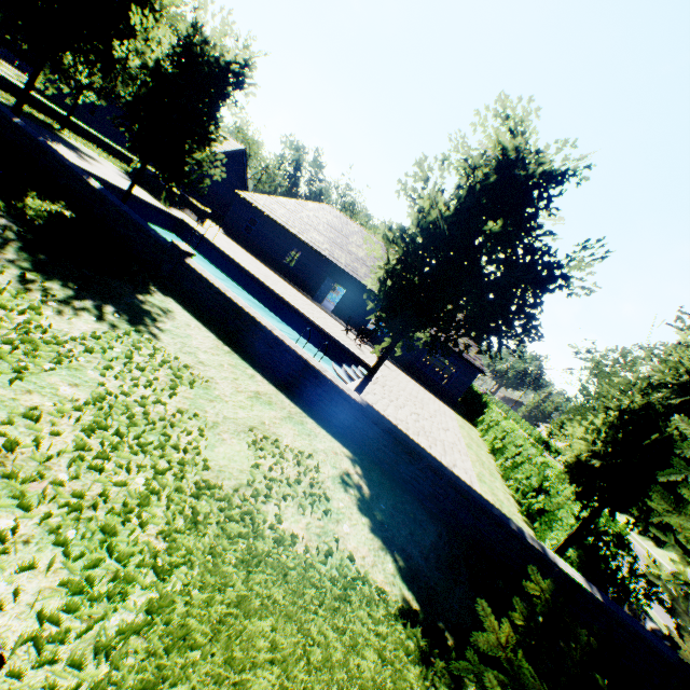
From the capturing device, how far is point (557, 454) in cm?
5600

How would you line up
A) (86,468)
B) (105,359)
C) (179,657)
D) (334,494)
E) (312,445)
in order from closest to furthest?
(179,657), (86,468), (105,359), (334,494), (312,445)

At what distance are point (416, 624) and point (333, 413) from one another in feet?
13.5

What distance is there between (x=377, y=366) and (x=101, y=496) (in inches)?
244

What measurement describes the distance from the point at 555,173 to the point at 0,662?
9.41 m

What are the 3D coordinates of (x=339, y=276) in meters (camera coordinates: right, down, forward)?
(-0.49, -5.61, 28.27)

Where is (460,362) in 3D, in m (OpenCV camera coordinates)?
(8.69, 1.33, 25.88)

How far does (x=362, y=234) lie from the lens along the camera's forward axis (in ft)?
106

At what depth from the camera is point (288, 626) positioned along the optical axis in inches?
112

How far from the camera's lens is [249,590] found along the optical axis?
2938mm

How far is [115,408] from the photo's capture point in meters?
3.83

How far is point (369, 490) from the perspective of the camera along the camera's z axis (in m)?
5.97

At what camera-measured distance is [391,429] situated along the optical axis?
280 inches

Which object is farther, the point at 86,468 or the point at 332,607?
the point at 332,607

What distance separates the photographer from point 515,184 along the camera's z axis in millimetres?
7148

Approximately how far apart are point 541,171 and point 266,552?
8.46m

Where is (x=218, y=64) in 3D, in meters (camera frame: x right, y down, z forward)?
(-3.55, -7.86, 9.66)

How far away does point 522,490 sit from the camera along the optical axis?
11.9m

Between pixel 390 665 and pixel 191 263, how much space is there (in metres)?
8.29

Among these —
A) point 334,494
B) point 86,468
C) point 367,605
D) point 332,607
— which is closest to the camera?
point 86,468

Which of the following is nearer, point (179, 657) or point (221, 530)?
point (179, 657)

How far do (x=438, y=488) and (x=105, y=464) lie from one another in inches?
229

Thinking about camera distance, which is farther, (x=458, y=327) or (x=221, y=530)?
(x=458, y=327)
